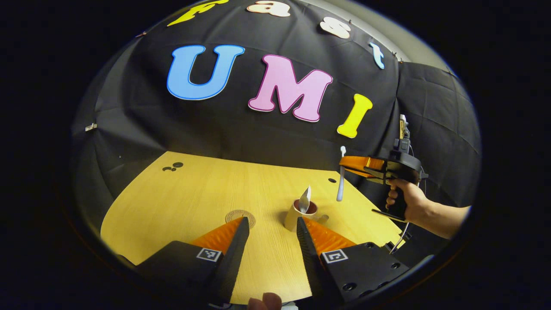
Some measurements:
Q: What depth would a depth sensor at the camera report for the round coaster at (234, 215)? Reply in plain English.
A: I'd say 37 cm.
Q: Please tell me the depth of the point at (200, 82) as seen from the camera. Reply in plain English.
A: Estimated at 42 cm.
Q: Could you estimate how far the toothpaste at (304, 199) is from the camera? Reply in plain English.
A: I'd estimate 33 cm.
